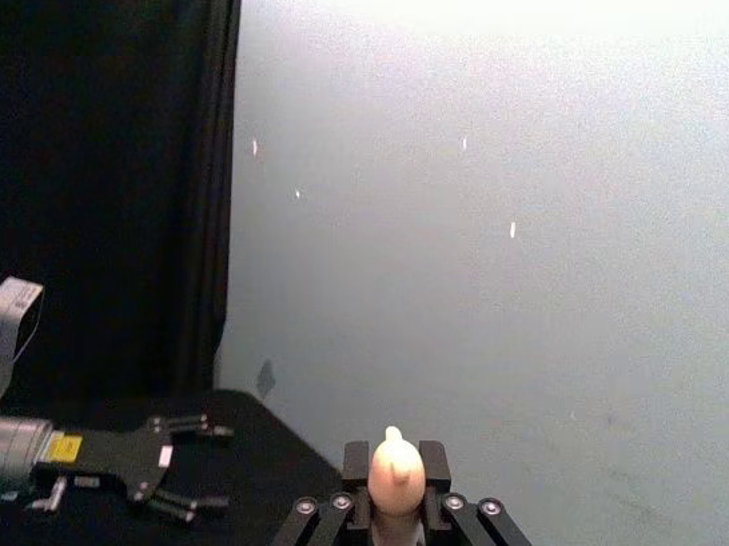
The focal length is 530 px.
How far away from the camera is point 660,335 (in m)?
0.39

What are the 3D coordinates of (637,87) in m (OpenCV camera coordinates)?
(0.211, -0.143, 0.406)

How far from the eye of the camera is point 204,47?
3.326ft

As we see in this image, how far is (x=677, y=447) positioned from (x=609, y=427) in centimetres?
5.3

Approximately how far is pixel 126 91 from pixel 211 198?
235 mm

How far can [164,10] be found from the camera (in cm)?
95.9

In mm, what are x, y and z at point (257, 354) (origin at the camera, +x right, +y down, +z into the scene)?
(-195, 149, 953)

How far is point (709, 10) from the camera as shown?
36.6cm

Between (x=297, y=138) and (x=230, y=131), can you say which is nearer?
(x=297, y=138)

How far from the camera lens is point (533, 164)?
483 mm

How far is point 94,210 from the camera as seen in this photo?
0.94m

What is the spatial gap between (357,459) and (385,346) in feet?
1.67

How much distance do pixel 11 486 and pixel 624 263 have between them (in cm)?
50.6

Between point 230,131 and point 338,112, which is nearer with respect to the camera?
point 338,112

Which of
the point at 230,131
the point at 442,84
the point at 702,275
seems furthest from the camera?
the point at 230,131

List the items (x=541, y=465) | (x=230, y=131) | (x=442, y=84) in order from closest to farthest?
(x=541, y=465) → (x=442, y=84) → (x=230, y=131)

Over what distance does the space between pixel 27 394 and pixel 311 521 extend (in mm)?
994

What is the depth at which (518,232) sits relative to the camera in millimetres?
496

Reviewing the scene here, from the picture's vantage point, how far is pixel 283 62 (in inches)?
34.96

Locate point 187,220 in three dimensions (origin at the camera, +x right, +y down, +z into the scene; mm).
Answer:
(-346, -102, 1037)

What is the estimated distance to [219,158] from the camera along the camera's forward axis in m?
1.04

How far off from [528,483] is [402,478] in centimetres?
39.8
